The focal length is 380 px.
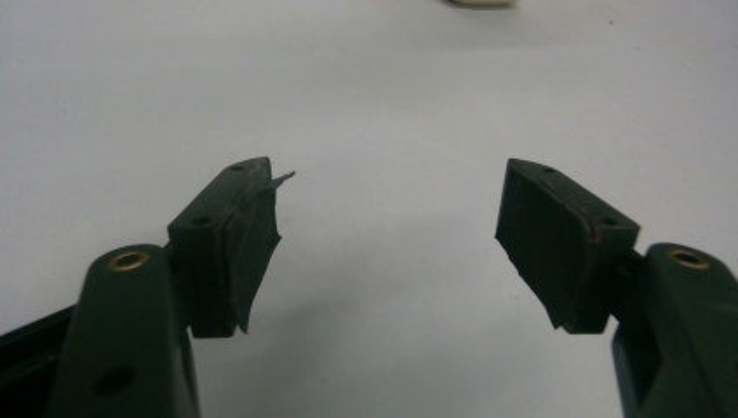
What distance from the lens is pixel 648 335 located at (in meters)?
0.07

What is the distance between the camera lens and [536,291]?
9.5 cm

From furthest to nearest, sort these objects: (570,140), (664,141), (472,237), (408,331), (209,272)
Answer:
(664,141)
(570,140)
(472,237)
(408,331)
(209,272)

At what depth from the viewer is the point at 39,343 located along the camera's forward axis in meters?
0.06

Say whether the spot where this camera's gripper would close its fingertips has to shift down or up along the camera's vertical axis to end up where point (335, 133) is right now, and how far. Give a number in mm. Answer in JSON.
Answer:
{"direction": "up", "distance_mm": 30}

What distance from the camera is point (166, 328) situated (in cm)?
5.7

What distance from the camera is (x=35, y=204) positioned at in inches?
4.70

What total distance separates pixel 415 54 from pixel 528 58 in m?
0.09

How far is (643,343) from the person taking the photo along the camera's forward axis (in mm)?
69

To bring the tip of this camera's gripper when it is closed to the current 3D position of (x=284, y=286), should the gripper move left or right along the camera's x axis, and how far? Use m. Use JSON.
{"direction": "left", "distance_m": 0.033}

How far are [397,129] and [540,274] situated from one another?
0.11m

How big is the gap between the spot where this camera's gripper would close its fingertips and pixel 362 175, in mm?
55

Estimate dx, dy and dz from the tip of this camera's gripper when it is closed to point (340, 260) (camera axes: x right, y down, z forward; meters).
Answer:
(-0.015, 0.023, 0.027)

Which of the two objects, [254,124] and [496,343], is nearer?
[496,343]

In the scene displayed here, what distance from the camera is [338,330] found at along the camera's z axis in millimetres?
120

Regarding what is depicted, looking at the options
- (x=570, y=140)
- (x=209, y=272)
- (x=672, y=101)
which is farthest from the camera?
(x=672, y=101)

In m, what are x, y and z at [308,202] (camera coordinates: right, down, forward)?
(-0.023, -0.003, 0.146)

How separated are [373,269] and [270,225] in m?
0.05

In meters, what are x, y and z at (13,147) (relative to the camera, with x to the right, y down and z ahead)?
(-0.123, -0.022, 0.130)

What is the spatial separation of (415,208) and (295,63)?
0.10 meters

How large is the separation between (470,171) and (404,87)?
0.202 ft

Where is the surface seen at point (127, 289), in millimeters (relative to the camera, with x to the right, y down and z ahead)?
(-41, 14, 64)

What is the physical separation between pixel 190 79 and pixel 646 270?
0.18m

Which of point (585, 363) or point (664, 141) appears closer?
point (585, 363)

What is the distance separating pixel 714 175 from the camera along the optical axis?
230 millimetres

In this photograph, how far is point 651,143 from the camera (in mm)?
234
